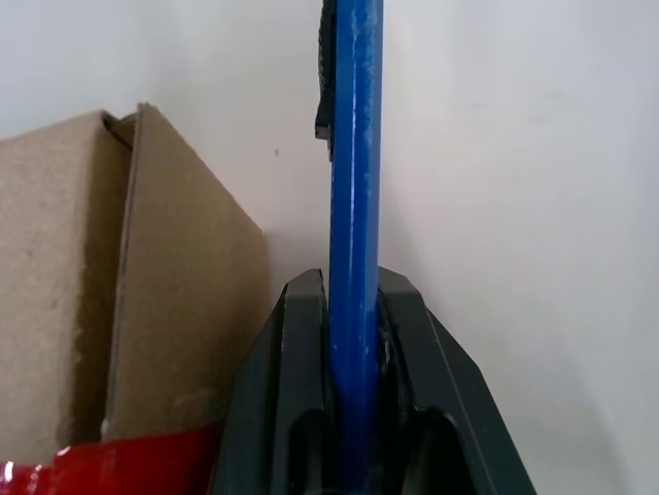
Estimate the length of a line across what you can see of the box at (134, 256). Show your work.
Actual size ≈ 4.9 cm
Opposite edges: (134, 114), (134, 436)
Size in the image = 436 - 114 = 322 px
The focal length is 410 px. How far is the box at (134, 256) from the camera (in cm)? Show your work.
Distance from the camera = focal length * actual size / size in the image = 410 * 4.9 / 322 = 6.2 cm
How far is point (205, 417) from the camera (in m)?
0.067
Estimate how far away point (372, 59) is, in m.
0.063
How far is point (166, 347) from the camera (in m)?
0.062
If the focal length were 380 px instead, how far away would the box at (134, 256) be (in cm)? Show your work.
Distance from the camera = focal length * actual size / size in the image = 380 * 4.9 / 322 = 5.8 cm
